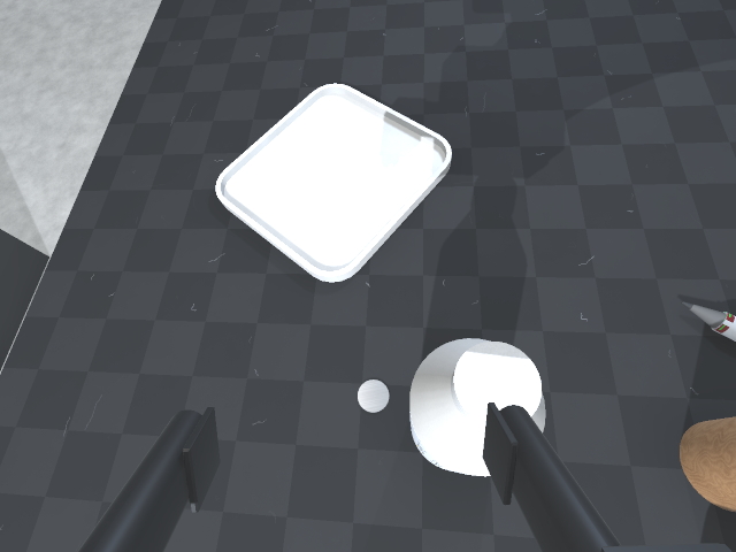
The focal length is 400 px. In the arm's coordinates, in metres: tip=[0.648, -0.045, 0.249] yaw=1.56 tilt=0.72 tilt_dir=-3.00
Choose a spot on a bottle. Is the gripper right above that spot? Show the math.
Bottle: pixel (472, 393)
Going straight down, the gripper lands at: (391, 452)
Gap right in the image ≈ 0.037 m
Gap up in the image ≈ 0.014 m
Image right, in the arm's axes = (cos(yaw), sin(yaw)) = (cos(1.56), sin(1.56)) = (0.011, 1.000)
Image up, in the arm's axes = (-sin(yaw), cos(yaw)) = (-1.000, 0.011)
Move = gap right × image right + gap up × image up = 0.037 × (0.011, 1.000) + 0.014 × (-1.000, 0.011) = (-0.014, 0.037) m
Target = tip + move = (0.648, -0.045) + (-0.014, 0.037) = (0.634, -0.008) m
Length of the move = √((-0.014)² + 0.037²) = 0.040 m
Lined up (within 0.02 m)? 0.040 ≥ 0.02, so no
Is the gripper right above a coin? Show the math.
Coin: pixel (373, 396)
Going straight down, the gripper lands at: (391, 452)
Gap right in the image ≈ -0.011 m
Gap up in the image ≈ 0.039 m
Image right, in the arm's axes = (cos(yaw), sin(yaw)) = (cos(1.56), sin(1.56)) = (0.011, 1.000)
Image up, in the arm's axes = (-sin(yaw), cos(yaw)) = (-1.000, 0.011)
Move = gap right × image right + gap up × image up = -0.011 × (0.011, 1.000) + 0.039 × (-1.000, 0.011) = (-0.039, -0.011) m
Target = tip + move = (0.648, -0.045) + (-0.039, -0.011) = (0.609, -0.056) m
Length of the move = √((-0.039)² + (-0.011)²) = 0.041 m
Lined up (within 0.02 m)? 0.041 ≥ 0.02, so no
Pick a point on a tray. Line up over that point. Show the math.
Tray: pixel (334, 179)
Going straight down, the gripper lands at: (391, 452)
Gap right in the image ≈ -0.046 m
Gap up in the image ≈ 0.245 m
Image right, in the arm's axes = (cos(yaw), sin(yaw)) = (cos(1.56), sin(1.56)) = (0.011, 1.000)
Image up, in the arm's axes = (-sin(yaw), cos(yaw)) = (-1.000, 0.011)
Move = gap right × image right + gap up × image up = -0.046 × (0.011, 1.000) + 0.245 × (-1.000, 0.011) = (-0.246, -0.043) m
Target = tip + move = (0.648, -0.045) + (-0.246, -0.043) = (0.402, -0.088) m
Length of the move = √((-0.246)² + (-0.043)²) = 0.250 m
Lined up to begin with (within 0.02 m)? 0.250 ≥ 0.02, so no
